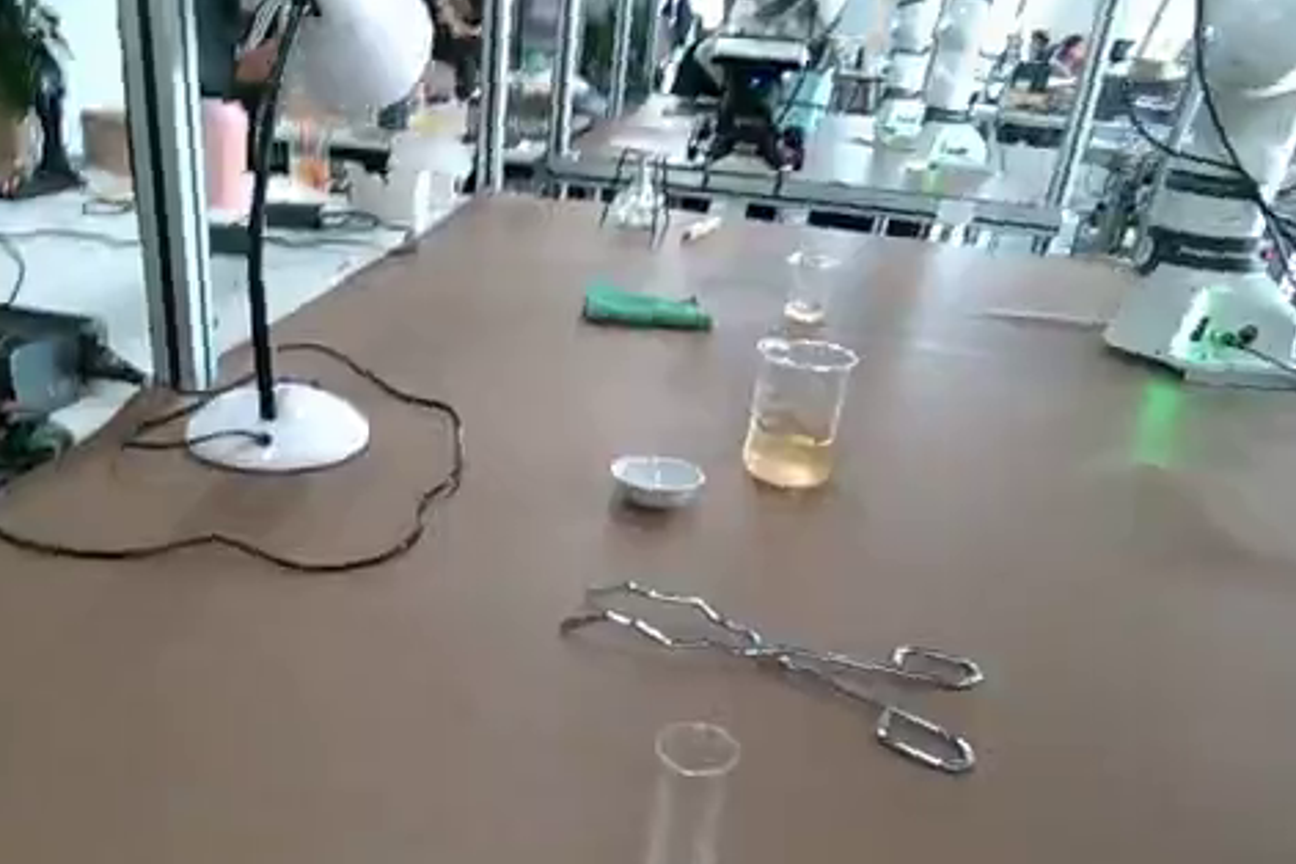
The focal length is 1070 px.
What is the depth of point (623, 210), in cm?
178.8
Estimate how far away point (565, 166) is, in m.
2.52
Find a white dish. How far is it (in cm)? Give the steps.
Position in the image: (653, 482)
Edge pixels: (617, 482), (703, 482)
Apparent span = 703 - 617 = 86 px
Physical span ≈ 6.2 cm
Depth = focal length × physical span / apparent span = 1070 × 6.2 / 86 = 77.1 cm
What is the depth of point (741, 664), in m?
0.59
